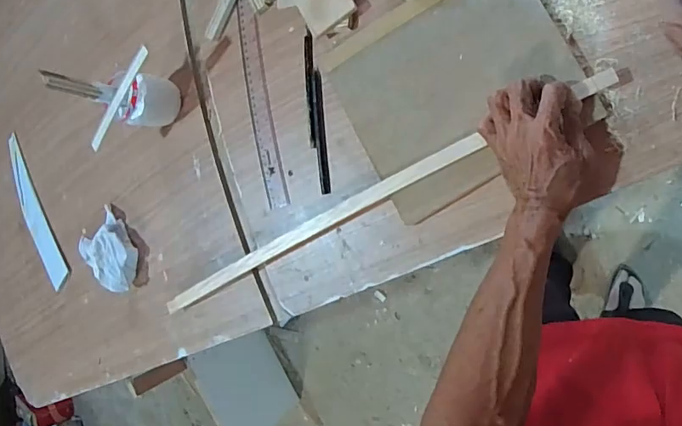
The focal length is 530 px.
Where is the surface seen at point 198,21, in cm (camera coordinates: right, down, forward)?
(-21.5, -24.9, 67.6)

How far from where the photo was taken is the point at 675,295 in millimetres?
1103

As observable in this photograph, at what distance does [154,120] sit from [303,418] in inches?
45.45

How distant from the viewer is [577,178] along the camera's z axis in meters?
0.43

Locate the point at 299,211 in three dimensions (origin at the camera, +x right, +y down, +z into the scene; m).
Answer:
(-0.048, -0.002, 0.611)

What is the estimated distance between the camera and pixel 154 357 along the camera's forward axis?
2.425 ft

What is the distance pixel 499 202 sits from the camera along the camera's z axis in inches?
20.52

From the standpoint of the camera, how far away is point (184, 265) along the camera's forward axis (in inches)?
27.41

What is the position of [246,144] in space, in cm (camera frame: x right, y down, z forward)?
(-12.0, -7.9, 64.0)

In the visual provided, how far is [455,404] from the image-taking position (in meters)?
0.36

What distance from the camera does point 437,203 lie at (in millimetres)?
533

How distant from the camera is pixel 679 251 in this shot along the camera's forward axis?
109.4 centimetres

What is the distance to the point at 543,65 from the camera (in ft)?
1.55
